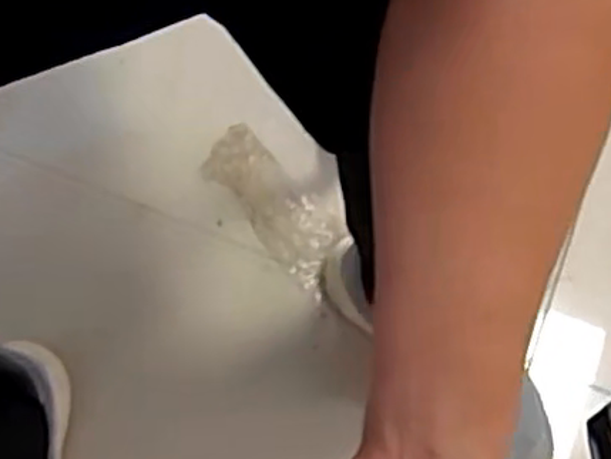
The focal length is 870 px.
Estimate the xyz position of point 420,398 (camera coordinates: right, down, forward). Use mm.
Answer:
(50, 73, 380)

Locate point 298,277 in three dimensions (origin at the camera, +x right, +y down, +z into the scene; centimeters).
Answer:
(-0.8, 5.1, 93.5)

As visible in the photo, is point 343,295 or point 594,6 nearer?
point 594,6

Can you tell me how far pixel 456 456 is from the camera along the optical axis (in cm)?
37.2

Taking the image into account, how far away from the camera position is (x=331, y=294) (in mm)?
904

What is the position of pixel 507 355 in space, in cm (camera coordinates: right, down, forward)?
(8.6, 5.4, 37.7)

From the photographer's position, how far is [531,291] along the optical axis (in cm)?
37.6

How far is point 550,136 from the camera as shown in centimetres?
35.5

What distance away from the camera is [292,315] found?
0.926 m

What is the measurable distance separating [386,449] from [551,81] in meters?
0.171

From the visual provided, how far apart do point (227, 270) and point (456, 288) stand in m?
0.597

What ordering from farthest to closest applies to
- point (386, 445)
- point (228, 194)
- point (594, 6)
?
point (228, 194)
point (386, 445)
point (594, 6)

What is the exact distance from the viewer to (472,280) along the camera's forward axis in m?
0.365

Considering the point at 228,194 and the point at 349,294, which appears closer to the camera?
the point at 349,294

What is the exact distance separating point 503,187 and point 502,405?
9.5cm

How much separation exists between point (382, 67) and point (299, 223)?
21.90 inches

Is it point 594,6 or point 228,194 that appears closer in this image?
point 594,6

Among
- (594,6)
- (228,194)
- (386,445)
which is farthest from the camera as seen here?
(228,194)

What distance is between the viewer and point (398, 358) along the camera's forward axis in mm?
386

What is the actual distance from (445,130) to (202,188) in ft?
2.045

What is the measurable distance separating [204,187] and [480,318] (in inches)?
24.79

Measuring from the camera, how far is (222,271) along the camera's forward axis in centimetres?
94.5

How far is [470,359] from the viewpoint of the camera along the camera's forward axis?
0.371 meters
